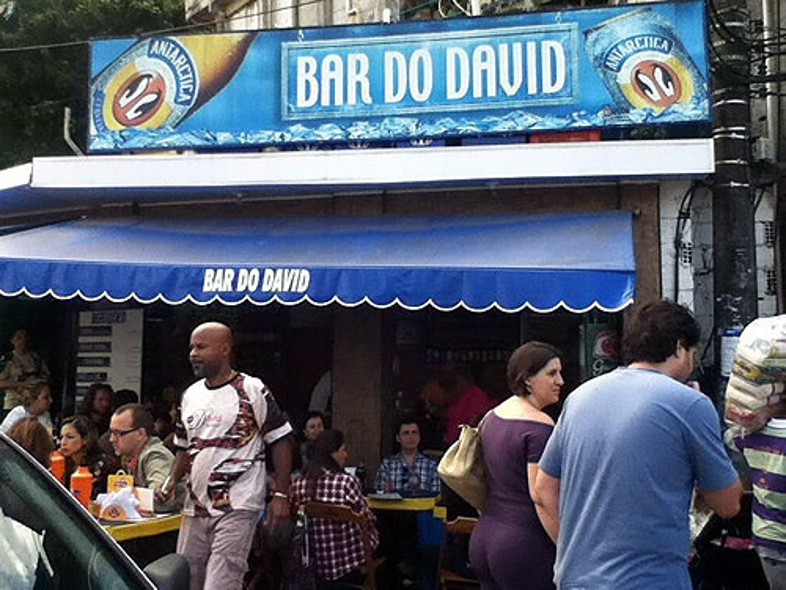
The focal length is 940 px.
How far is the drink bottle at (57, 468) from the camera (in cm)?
598.4
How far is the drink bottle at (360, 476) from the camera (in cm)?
754.7
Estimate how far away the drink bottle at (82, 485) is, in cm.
535.9
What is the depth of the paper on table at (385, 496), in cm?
666.8
